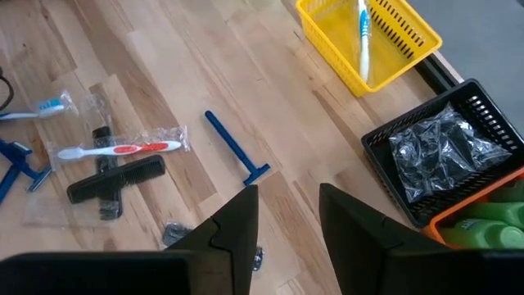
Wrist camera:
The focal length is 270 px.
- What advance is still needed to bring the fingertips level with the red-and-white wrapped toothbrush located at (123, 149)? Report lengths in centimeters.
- 23.3 cm
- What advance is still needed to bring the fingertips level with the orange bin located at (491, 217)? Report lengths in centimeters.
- 12.4 cm
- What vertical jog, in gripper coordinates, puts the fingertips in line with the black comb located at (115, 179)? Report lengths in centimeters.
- 10.4 cm down
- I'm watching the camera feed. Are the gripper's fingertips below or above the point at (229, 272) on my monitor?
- above
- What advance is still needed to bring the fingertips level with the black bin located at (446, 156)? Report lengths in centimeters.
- 18.0 cm
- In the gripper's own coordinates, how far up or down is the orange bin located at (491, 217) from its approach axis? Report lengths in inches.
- 4.0 in down
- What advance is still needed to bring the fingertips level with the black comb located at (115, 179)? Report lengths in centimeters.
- 21.3 cm
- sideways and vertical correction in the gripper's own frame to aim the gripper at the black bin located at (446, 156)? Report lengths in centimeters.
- 19.3 cm to the right / 5.8 cm down
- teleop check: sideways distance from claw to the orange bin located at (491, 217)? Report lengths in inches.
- 8.4 in to the right
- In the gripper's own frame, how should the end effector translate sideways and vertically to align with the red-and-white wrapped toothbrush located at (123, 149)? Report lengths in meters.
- 0.203 m to the left / 0.071 m down
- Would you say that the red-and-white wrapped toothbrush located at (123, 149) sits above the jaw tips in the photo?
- yes
